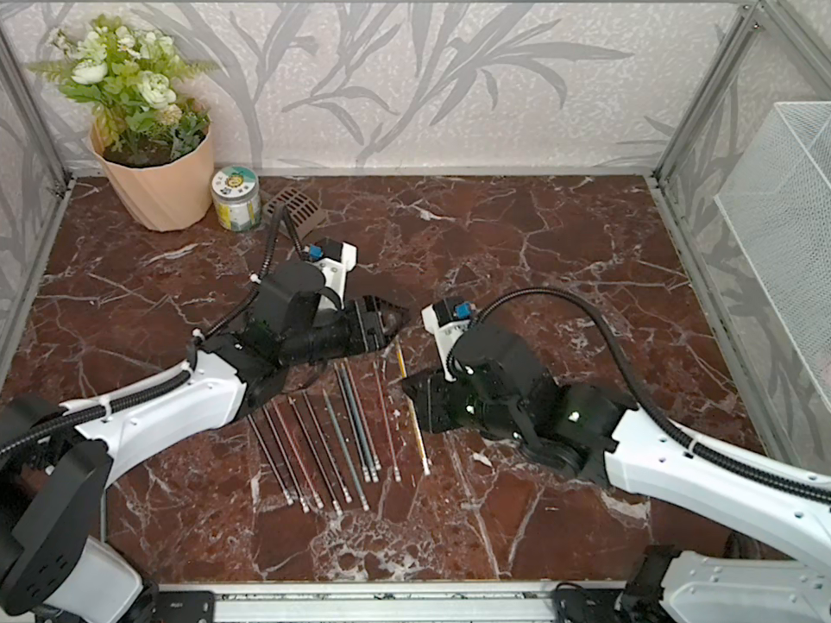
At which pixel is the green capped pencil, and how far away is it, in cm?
(348, 377), 95.3 cm
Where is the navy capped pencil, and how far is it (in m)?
(366, 475), 0.862 m
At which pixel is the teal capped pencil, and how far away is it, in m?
(336, 422), 0.911 m
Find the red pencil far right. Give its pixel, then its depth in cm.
(380, 385), 94.8 cm
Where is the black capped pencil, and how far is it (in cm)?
(316, 455), 88.0 cm
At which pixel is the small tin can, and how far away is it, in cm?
(237, 191), 109.8 cm
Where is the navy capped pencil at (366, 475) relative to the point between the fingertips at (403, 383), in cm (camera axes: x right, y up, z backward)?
-4.4, -13.9, -5.9
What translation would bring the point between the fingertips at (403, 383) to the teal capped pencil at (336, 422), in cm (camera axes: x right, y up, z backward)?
-8.5, -8.2, -10.8
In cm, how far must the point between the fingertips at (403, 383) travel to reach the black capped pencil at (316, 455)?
18.0
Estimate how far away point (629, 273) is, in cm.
108.3
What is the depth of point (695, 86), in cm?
112.6
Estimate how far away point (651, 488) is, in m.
0.532
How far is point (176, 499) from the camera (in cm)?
84.9
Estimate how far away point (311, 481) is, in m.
0.860
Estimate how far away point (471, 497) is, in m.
0.850
